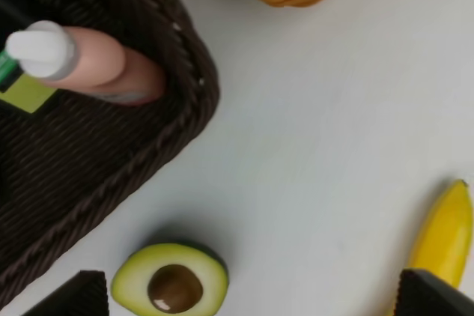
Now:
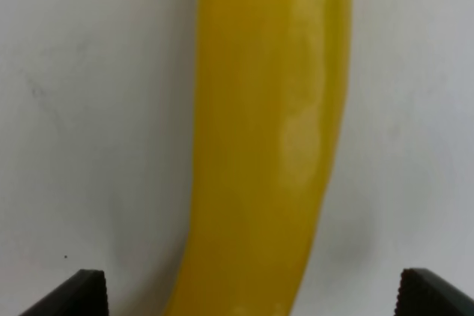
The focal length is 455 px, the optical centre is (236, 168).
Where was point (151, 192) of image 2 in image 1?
[369, 300]
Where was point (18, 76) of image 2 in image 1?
[336, 246]
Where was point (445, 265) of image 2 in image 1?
out of view
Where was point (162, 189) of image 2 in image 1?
[373, 301]
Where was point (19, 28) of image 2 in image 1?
[343, 231]
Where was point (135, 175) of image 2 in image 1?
[365, 292]
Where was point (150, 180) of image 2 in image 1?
[370, 296]
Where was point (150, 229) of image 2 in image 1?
[363, 315]
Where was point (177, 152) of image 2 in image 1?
[383, 288]
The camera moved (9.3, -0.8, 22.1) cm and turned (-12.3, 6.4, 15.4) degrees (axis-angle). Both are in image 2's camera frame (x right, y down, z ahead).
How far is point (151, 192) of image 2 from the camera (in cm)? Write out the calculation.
Same point in image 1: (369, 300)
Lens distortion: small
With the camera's turn undone = (369, 300) rotated by (12.3, -6.4, -15.4) degrees = (328, 167)
Shift in x = 328 - 151 = 177 px
Pixels from centre = 328 - 236 = 92 px
Depth = (focal length * move right - pixels from centre * move ahead) / shift = (455 * 9.3 - 92 * 22.1) / 177 = (4231.5 - 2033.2) / 177 = 2198.3 / 177 = 12.4 cm
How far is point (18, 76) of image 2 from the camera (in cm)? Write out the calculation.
Same point in image 1: (336, 246)
Lens distortion: small
With the camera's turn undone = (336, 246) rotated by (12.3, -6.4, -15.4) degrees = (287, 126)
Shift in x = 287 - 18 = 269 px
Pixels from centre = 287 - 236 = 51 px
Depth = (focal length * move right - pixels from centre * move ahead) / shift = (455 * 9.3 - 51 * 22.1) / 269 = (4231.5 - 1127.1) / 269 = 3104.4 / 269 = 11.5 cm
